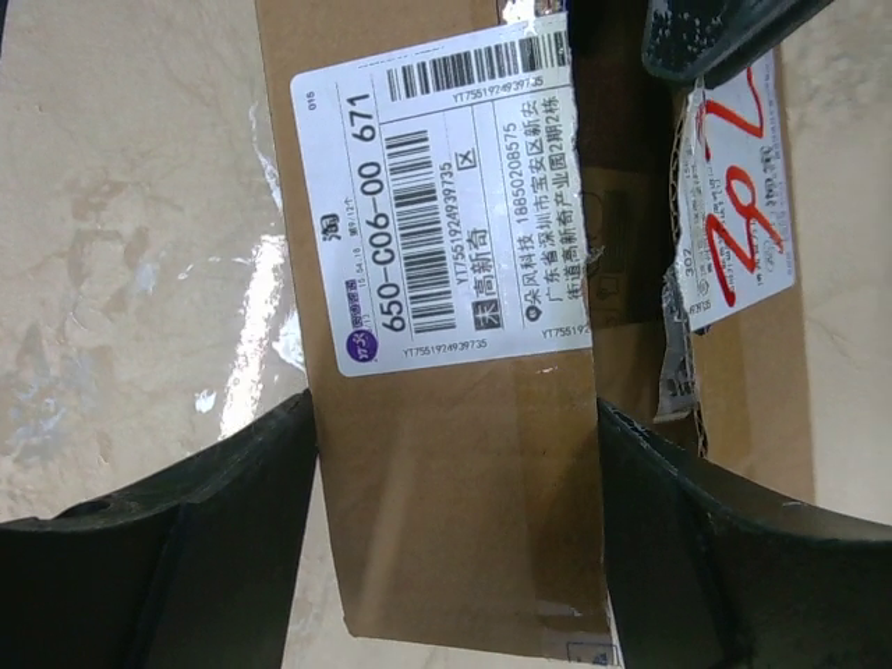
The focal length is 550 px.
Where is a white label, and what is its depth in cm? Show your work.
Pixel: (443, 187)
Edge pixels: (427, 45), (469, 361)
Size in the image = √((469 − 427)² + (361 − 45)²) = 319 px
True size ≈ 7.2 cm
Depth = focal length × true size / size in the image = 550 × 7.2 / 319 = 12.4 cm
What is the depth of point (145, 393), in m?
0.242
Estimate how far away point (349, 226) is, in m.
0.130
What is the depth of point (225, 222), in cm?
23.7
